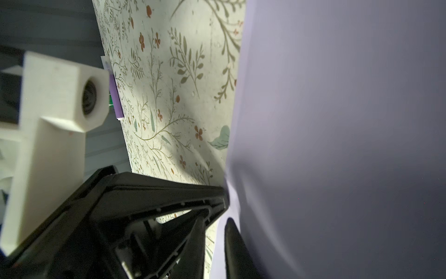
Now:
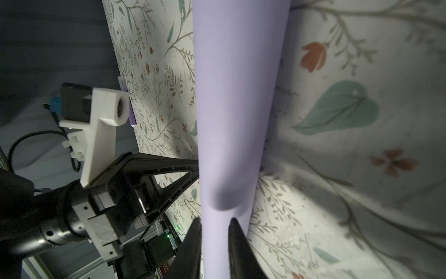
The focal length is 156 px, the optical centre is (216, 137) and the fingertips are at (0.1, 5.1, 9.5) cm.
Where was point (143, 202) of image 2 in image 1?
[129, 266]
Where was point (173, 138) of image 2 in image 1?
[176, 144]
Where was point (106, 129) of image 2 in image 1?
[62, 135]
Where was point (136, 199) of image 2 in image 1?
[117, 264]
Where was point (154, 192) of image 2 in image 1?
[147, 235]
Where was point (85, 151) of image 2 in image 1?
[12, 181]
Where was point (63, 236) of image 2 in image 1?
out of view
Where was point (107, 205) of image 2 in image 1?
out of view
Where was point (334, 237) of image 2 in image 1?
out of view
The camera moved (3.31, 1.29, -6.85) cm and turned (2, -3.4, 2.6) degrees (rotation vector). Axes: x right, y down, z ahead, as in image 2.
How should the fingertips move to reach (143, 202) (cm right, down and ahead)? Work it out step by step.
Match in image 1: (129, 266)
Lens distortion: small
With the camera's turn undone = (129, 266) rotated by (-2, 3.4, -2.6) degrees = (144, 275)
Parallax in y = 275 − 202 = 73 px
Pixels from centre = 275 − 137 = 138 px
Depth = (focal length × move down − pixels from centre × move ahead) ÷ parallax = (156 × 1.29 − 138 × (-6.85)) ÷ 73 = (201.24 − (-945.3)) ÷ 73 = 1146.54 ÷ 73 = 15.7 cm
Right of the camera ≈ -7.4 cm
Down from the camera ≈ 6.2 cm
From the fingertips = (right, down, depth) − fingertips = (-7.4, 6.2, 15.7) − (0.1, 5.1, 9.5) = (-7.5, 1.1, 6.2) cm
Between the fingers? no
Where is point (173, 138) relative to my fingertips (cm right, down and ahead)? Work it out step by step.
Match in image 1: (176, 144)
Lens distortion: small
With the camera's turn undone = (176, 144) rotated by (-2, 3.4, -2.6) degrees = (186, 151)
Parallax in x = 186 − 173 = 13 px
Pixels from centre = 186 − 216 = -30 px
Depth = (focal length × move right − pixels from centre × move ahead) ÷ parallax = (156 × 3.31 − (-30) × (-6.85)) ÷ 13 = (516.36 − 205.5) ÷ 13 = 310.86 ÷ 13 = 23.9 cm
Right of the camera = (x − centre x) × depth ÷ focal length = (173 − 216) × 23.9 ÷ 156 = -6.6 cm
Down from the camera = (y − centre y) × depth ÷ focal length = (138 − 137) × 23.9 ÷ 156 = 0.2 cm
From the fingertips = (right, down, depth) − fingertips = (-6.6, 0.2, 23.9) − (0.1, 5.1, 9.5) = (-6.7, -4.9, 14.4) cm
Between the fingers? no
